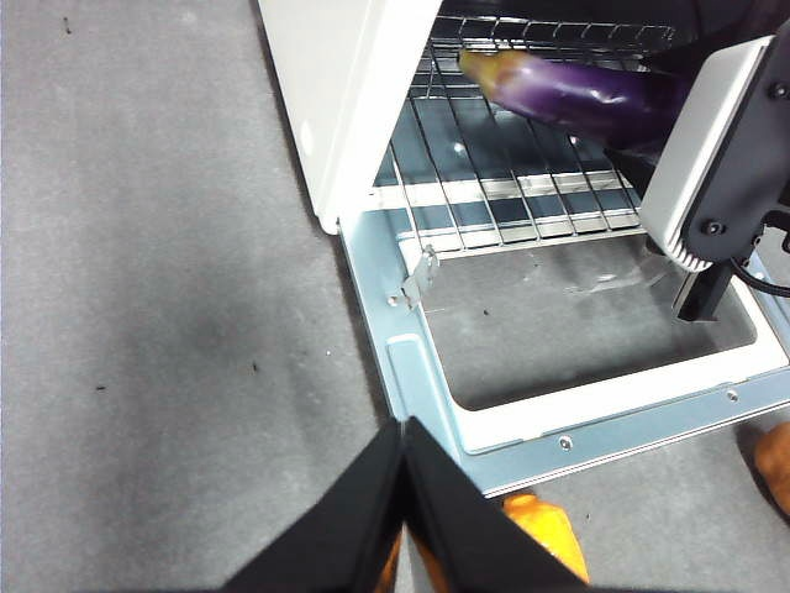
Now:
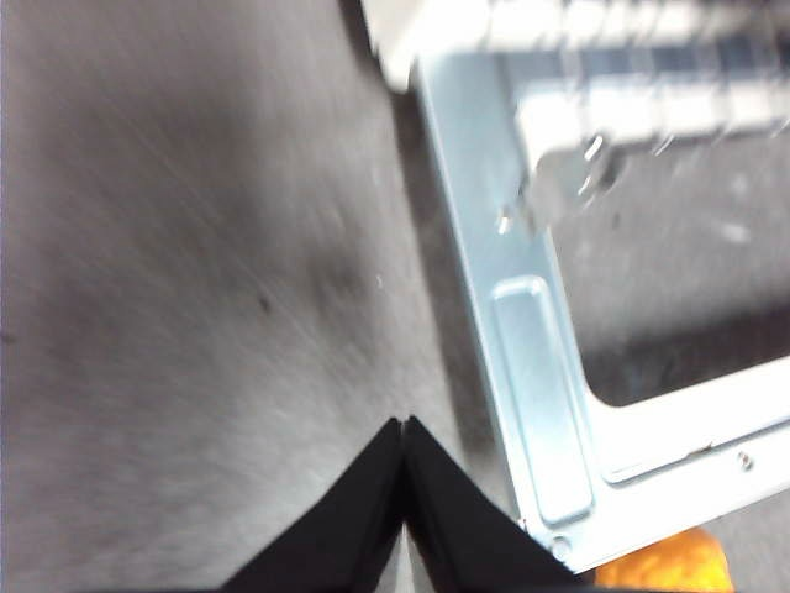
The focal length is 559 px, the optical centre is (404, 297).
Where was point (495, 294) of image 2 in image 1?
[388, 343]
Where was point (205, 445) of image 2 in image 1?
[217, 453]
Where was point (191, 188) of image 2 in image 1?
[212, 301]
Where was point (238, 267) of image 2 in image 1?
[239, 345]
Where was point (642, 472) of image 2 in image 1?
[491, 448]
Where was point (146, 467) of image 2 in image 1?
[179, 467]
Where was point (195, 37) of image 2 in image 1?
[216, 219]
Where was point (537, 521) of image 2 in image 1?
hidden
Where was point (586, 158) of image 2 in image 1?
[443, 268]
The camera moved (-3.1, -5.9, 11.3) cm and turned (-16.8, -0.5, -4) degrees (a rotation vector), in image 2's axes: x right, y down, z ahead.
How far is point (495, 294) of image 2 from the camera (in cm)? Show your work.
Same point in image 1: (388, 343)
Lens distortion: small
Corrected for the turn = (388, 343) rotated by (16.8, 0.5, 4) degrees = (395, 176)
Disparity in y = 176 − 294 = -118 px
Pixels from centre = 176 − 297 = -121 px
Depth = (focal length × move down − pixels from centre × move ahead) / disparity = (559 × (-5.9) − (-121) × 11.3) / (-118) = (-3298.1 − (-1367.3)) / (-118) = -1930.8 / (-118) = 16.4 cm
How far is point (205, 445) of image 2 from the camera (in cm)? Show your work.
Same point in image 1: (217, 453)
Lens distortion: small
Corrected for the turn = (217, 453) rotated by (16.8, 0.5, 4) degrees = (224, 273)
Disparity in y = 273 − 445 = -172 px
Pixels from centre = 273 − 297 = -24 px
Depth = (focal length × move down − pixels from centre × move ahead) / disparity = (559 × (-5.9) − (-24) × 11.3) / (-172) = (-3298.1 − (-271.2)) / (-172) = -3026.9 / (-172) = 17.6 cm
